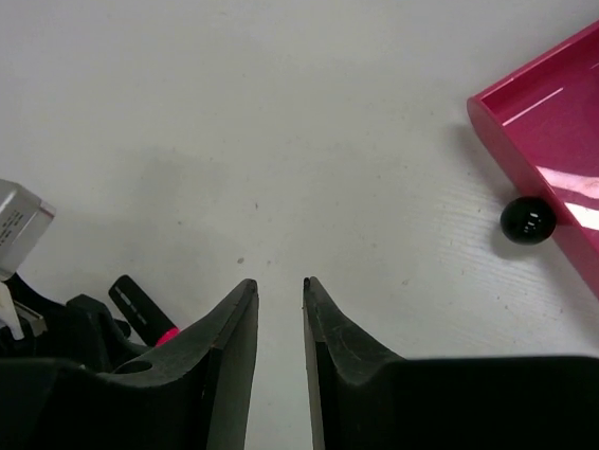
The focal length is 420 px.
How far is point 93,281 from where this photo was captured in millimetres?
376

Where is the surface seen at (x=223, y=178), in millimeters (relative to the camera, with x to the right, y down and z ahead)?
(-65, -40, 363)

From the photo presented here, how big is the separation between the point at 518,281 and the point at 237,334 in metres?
0.227

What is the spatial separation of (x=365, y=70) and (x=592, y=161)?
0.178m

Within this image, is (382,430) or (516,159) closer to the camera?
(382,430)

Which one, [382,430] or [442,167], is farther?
[442,167]

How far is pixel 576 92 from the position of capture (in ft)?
0.928

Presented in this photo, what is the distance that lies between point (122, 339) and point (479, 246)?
23.1 centimetres

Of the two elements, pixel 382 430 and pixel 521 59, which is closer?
pixel 382 430

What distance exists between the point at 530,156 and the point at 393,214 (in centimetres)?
9.9

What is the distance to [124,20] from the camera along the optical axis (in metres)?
0.459

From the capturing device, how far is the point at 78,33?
1.565 ft

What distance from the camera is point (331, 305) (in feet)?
0.375

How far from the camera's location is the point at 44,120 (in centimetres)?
45.6

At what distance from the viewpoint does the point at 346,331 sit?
93mm

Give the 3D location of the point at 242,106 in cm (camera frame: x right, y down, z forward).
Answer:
(-5.1, -10.6, 37.7)

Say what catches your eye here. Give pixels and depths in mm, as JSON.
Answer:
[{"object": "pink drawer", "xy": [579, 124], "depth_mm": 278}]

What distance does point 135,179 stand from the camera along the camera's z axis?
393 millimetres
